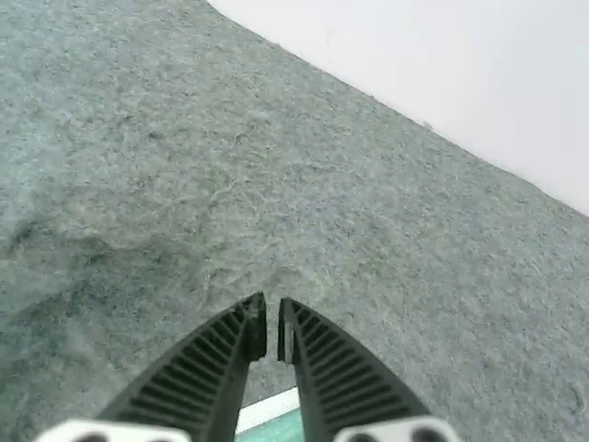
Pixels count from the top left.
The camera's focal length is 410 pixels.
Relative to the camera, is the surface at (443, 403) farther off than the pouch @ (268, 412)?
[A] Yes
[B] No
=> [A]
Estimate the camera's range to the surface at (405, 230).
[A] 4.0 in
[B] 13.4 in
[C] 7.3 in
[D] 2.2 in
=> [B]
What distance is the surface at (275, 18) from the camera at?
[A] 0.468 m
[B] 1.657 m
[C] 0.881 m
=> [A]
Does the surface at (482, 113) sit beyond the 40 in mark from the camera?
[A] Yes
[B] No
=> [B]
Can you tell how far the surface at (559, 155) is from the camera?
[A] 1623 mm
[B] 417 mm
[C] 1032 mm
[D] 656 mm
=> [B]
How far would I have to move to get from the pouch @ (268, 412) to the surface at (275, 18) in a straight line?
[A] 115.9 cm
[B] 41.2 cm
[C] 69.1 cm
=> [B]
